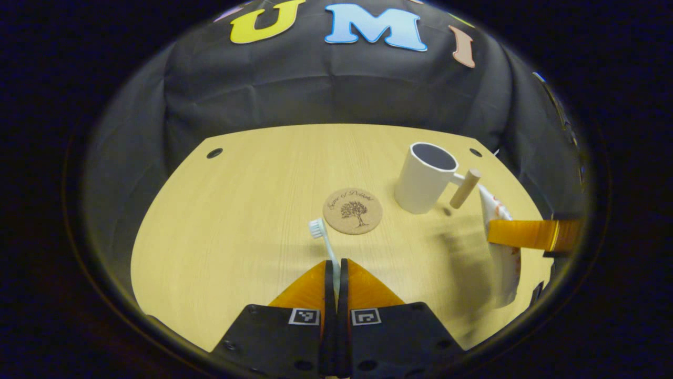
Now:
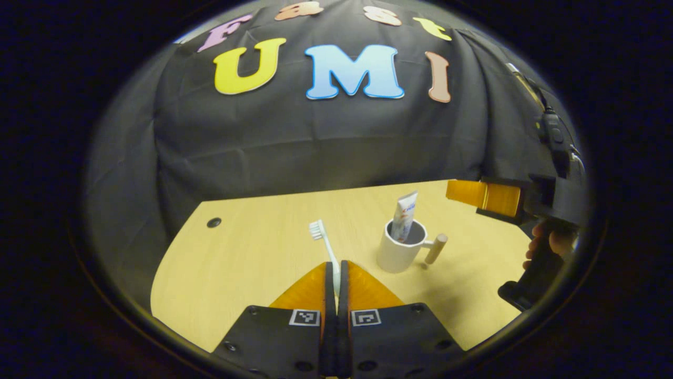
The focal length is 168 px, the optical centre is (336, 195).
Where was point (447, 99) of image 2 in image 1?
[471, 65]
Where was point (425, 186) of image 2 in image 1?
[445, 136]
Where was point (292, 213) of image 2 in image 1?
[300, 142]
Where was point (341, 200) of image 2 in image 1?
[355, 134]
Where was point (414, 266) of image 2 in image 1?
[436, 210]
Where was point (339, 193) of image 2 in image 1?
[353, 129]
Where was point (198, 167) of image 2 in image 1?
[205, 109]
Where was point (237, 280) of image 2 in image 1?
[227, 208]
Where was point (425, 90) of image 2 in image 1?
[449, 51]
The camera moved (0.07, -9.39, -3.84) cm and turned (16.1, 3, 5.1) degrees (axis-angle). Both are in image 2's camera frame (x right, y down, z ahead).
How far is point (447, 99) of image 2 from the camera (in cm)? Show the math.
In image 1: (471, 65)
Lens distortion: too large to triangulate
Estimated depth ≈ 50.8 cm
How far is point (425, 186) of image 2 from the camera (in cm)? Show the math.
In image 1: (445, 136)
Lens distortion: too large to triangulate
Estimated depth ≈ 66.9 cm
